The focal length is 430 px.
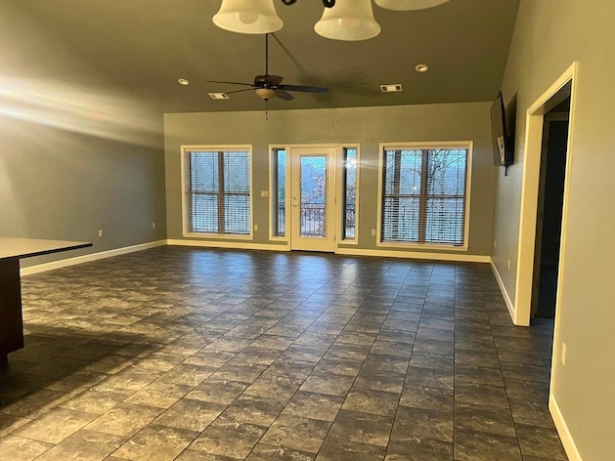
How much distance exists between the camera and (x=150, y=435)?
7.06ft

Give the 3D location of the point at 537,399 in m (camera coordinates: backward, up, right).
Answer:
(-2.52, -1.00, 1.35)

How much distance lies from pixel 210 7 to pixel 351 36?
314 cm

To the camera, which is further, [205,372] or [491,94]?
[491,94]

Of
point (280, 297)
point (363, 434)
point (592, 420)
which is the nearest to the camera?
point (592, 420)

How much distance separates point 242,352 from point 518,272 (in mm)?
2545

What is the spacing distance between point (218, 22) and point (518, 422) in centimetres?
270

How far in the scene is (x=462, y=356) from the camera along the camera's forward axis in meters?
3.17

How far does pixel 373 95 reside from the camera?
23.0 feet

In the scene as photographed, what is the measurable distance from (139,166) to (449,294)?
5.99m

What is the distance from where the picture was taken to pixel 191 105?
808cm

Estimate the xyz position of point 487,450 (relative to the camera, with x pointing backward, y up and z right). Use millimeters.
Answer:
(-2040, -1048, 854)

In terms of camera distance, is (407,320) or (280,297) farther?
(280,297)

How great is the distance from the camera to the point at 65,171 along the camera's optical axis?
6.48m

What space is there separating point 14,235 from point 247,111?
4.39 meters

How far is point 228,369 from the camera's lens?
293 centimetres

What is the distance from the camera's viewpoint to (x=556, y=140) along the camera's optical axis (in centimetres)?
452

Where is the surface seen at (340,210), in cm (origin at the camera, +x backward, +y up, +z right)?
(-786, 37, 61)

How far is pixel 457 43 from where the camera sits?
17.4 feet

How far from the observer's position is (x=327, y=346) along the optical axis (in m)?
3.37

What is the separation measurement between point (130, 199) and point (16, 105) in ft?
8.08

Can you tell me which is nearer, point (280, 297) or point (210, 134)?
point (280, 297)

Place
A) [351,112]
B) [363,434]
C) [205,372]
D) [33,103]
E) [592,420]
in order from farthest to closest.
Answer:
[351,112], [33,103], [205,372], [363,434], [592,420]
